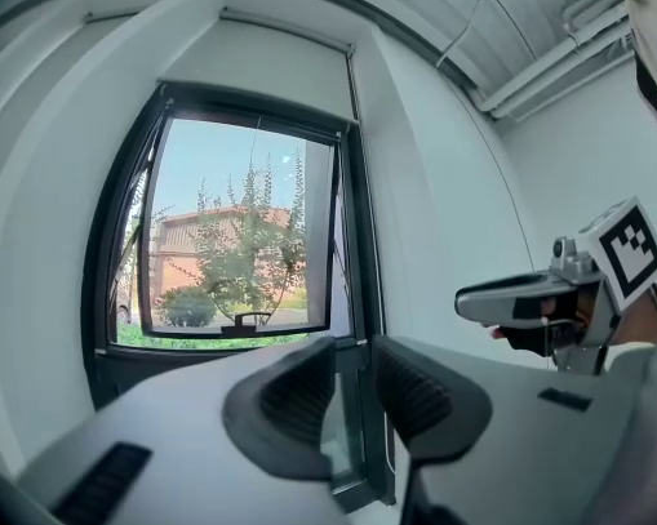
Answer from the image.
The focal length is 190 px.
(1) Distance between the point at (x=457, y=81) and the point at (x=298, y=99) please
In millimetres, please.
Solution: 1611 millimetres
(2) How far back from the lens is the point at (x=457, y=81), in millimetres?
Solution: 1030 millimetres
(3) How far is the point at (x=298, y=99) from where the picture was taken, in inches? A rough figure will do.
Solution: 22 inches
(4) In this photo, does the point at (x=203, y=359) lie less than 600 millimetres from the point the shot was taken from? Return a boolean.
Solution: True
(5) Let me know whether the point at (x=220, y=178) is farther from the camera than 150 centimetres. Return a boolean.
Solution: False
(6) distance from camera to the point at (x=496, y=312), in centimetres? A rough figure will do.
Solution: 13 centimetres
